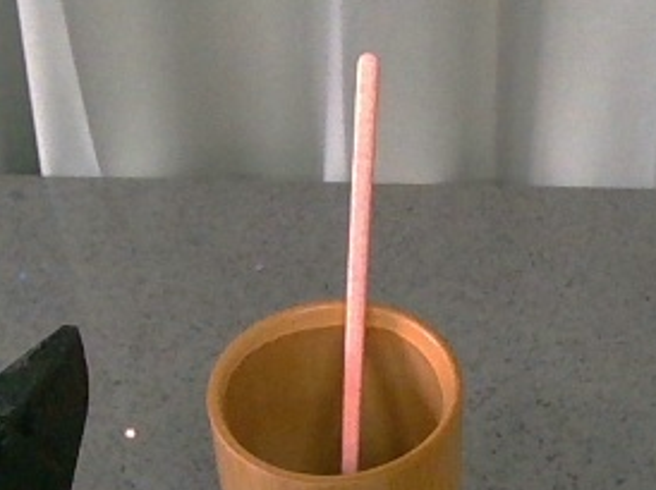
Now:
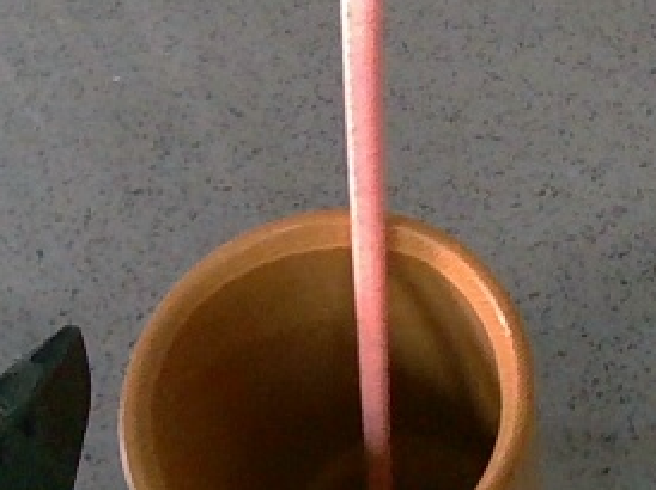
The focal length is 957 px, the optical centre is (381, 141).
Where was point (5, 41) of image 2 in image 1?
out of view
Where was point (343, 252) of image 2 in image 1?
[335, 327]
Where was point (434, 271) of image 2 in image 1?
[395, 336]
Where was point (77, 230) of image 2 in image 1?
hidden
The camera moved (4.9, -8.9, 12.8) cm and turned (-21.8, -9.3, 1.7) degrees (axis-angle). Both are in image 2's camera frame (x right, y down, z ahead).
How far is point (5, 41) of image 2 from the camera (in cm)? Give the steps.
In image 1: out of view, so can't triangulate
Depth by eye ≈ 47.4 cm
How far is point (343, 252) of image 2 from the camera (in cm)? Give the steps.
In image 1: (335, 327)
Lens distortion: small
With the camera's turn undone = (335, 327) rotated by (21.8, 9.3, -1.7) degrees = (493, -43)
Shift in y = -43 - 252 = -295 px
Pixels from centre = -43 - 141 = -184 px
Depth = (focal length × move down - pixels from centre × move ahead) / shift = (957 × (-8.9) - (-184) × 12.8) / (-295) = (-8517.3 - (-2355.2)) / (-295) = -6162.1 / (-295) = 20.9 cm
